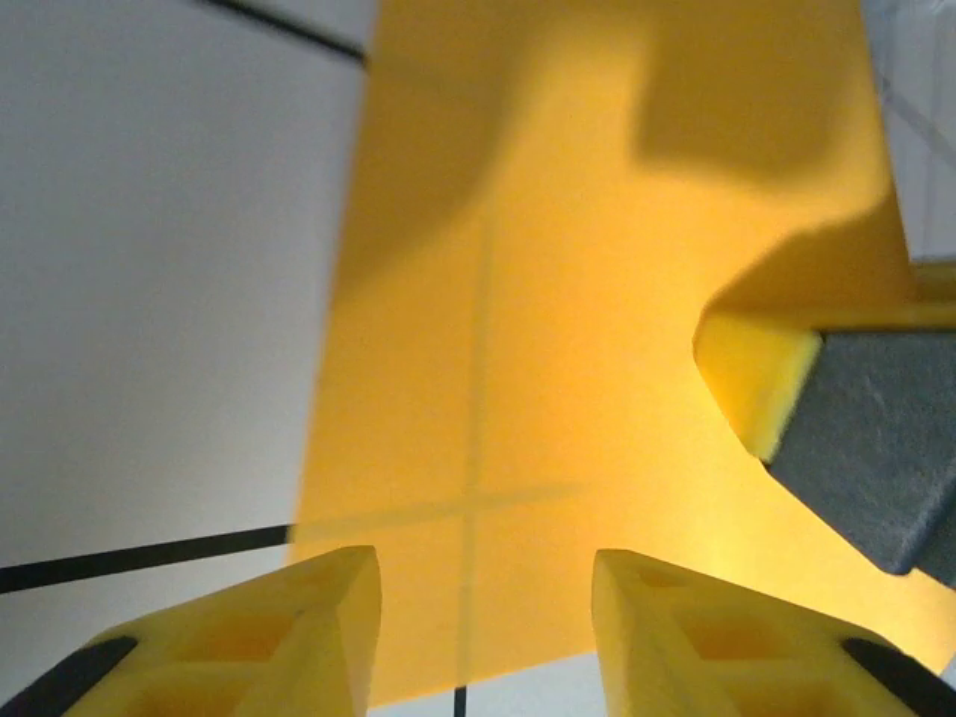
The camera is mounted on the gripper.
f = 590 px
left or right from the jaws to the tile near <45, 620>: Left
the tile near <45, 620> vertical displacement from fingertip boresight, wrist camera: 6 mm down
